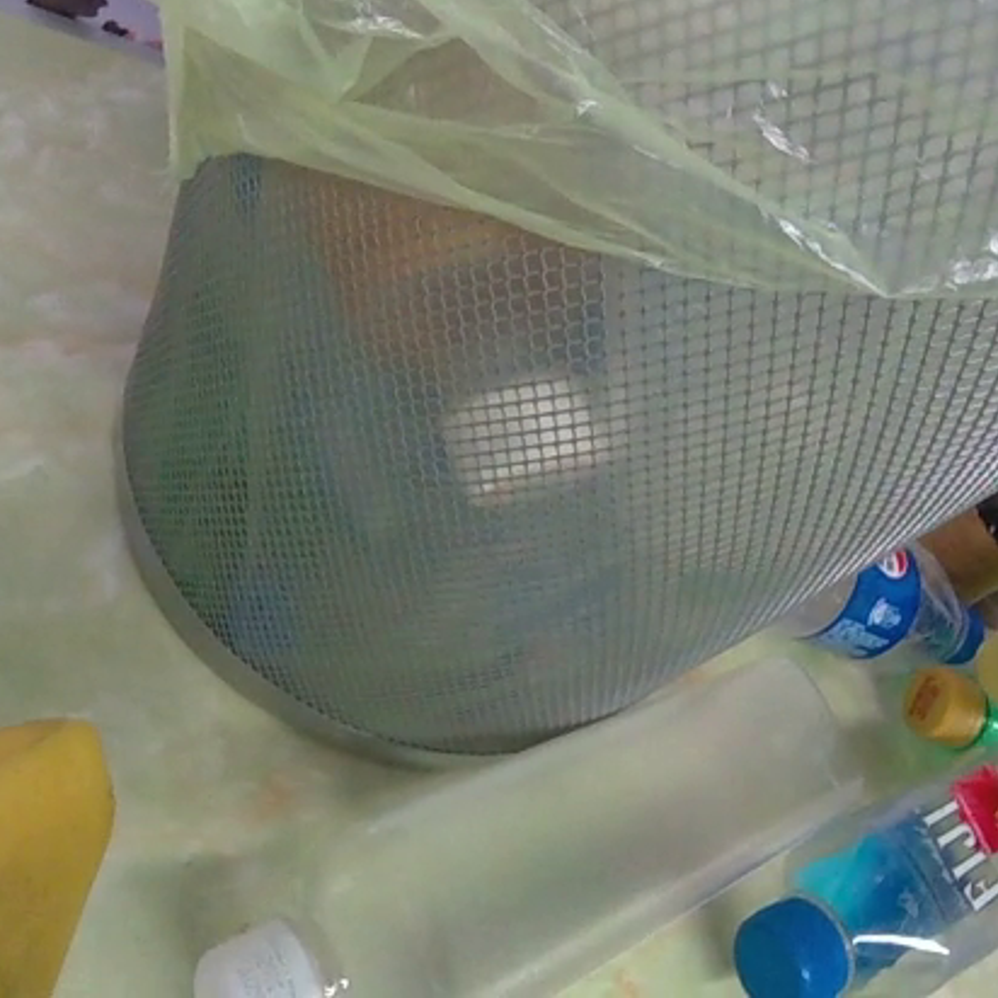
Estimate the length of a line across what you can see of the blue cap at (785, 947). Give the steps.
Actual span ≈ 3.3 cm
Opposite edges: (735, 947), (849, 947)
Span in the image = 849 − 735 = 114 px
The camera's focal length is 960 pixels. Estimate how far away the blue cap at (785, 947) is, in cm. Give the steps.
Distance from the camera = focal length × actual span / span in the image = 960 × 3.3 / 114 = 27.8 cm
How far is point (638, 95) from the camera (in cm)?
11.6
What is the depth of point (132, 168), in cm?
38.3
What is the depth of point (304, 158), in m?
0.158
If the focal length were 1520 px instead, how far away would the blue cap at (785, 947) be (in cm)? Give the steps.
Distance from the camera = focal length × actual span / span in the image = 1520 × 3.3 / 114 = 44.0 cm
